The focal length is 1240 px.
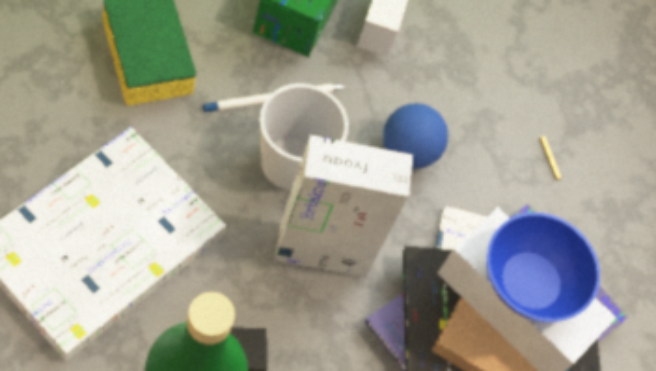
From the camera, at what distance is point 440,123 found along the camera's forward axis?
1.21 meters

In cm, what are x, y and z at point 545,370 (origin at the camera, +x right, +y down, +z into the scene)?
(19.2, 16.3, 110.8)

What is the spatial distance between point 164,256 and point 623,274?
455 mm

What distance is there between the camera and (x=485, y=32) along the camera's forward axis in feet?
4.41

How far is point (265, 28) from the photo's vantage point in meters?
1.27

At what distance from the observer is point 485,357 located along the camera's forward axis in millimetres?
1115

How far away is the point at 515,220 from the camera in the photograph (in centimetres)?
107.8

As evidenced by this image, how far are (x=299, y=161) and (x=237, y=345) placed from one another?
258 millimetres

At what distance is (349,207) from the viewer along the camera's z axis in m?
1.06

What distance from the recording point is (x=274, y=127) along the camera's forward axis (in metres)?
1.21

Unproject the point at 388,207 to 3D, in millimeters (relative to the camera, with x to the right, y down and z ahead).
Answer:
(52, 19, 1055)

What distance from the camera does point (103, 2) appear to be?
1232 mm

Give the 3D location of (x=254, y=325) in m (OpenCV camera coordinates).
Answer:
(-0.068, 0.128, 1.145)

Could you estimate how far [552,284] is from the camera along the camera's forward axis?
109.1 centimetres
